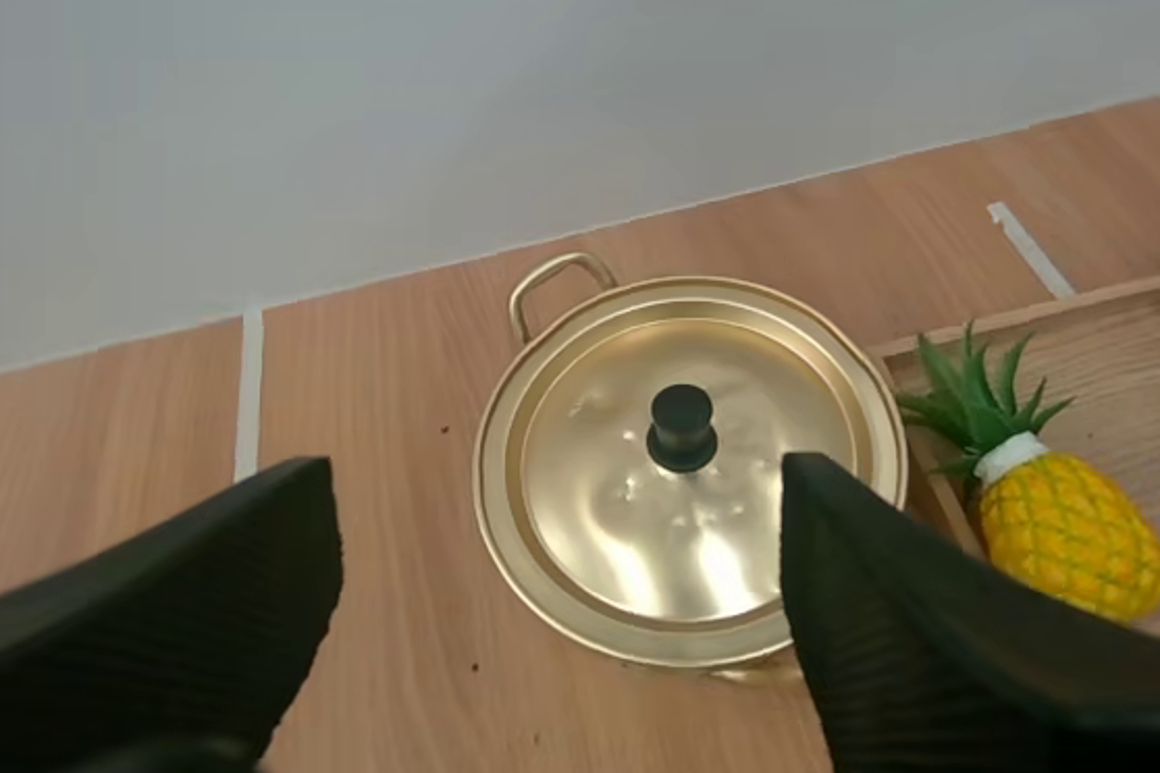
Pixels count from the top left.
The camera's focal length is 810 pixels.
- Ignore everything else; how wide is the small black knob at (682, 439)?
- approx. 2.2 cm
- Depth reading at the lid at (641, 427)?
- approx. 31.8 cm
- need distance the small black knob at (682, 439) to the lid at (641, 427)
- approx. 2.6 cm
